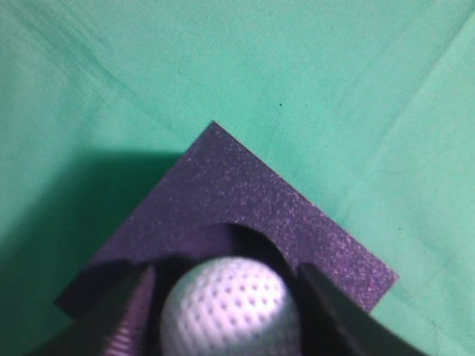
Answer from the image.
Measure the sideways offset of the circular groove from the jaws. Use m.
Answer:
Right 0.007 m.
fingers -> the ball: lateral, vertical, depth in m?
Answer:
Right 0.002 m; down 0.000 m; back 0.025 m.
